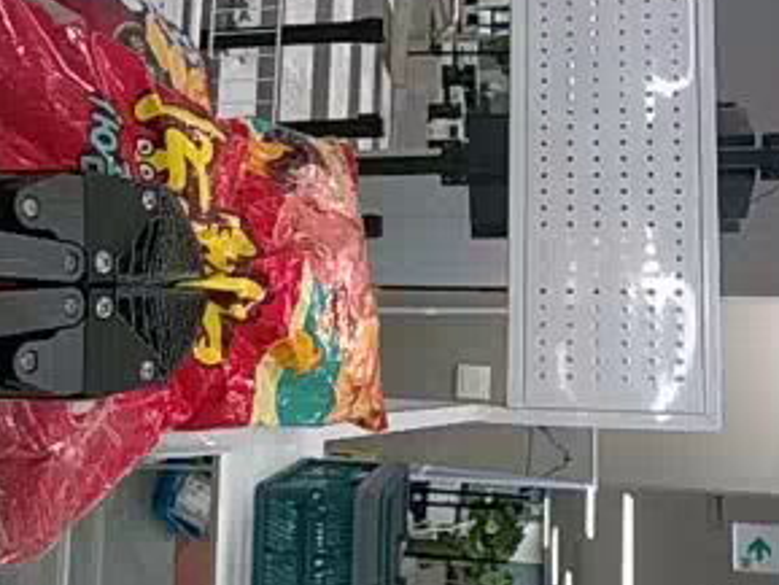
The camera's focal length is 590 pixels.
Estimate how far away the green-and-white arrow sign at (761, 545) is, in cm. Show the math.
Physical size ≈ 22.9 cm
Opposite edges: (761, 524), (761, 572)
Apparent size = 572 - 524 = 48 px
Depth = focal length · physical size / apparent size = 590 · 22.9 / 48 = 281.5 cm
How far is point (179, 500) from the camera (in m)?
2.215
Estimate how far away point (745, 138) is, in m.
1.414
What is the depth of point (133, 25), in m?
0.428
